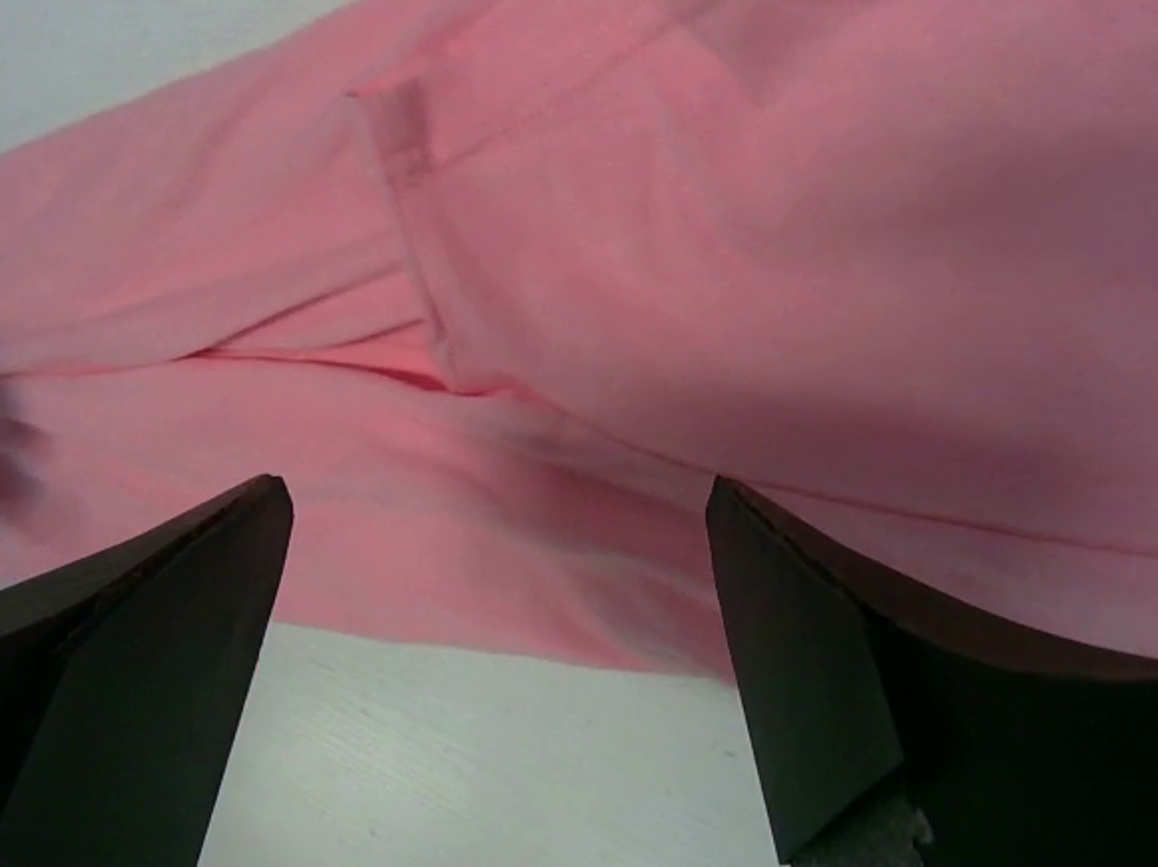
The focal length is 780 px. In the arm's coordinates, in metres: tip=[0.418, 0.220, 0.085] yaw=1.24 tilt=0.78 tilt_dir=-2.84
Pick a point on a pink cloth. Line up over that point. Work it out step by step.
Pink cloth: at (620, 210)
Where the gripper would land: (638, 410)
Error right in the image ≈ -0.006 m
Error up in the image ≈ 0.051 m
Image right, in the arm's axes = (cos(yaw), sin(yaw)) = (cos(1.24), sin(1.24)) = (0.325, 0.946)
Image up, in the arm's axes = (-sin(yaw), cos(yaw)) = (-0.946, 0.325)
Move = error right × image right + error up × image up = -0.006 × (0.325, 0.946) + 0.051 × (-0.946, 0.325) = (-0.050, 0.011) m
New position = tip + move = (0.418, 0.220) + (-0.050, 0.011) = (0.368, 0.231) m
Length of the move = √((-0.050)² + 0.011²) = 0.051 m
Lined up before the move (within 0.02 m)? 0.051 ≥ 0.02, so no
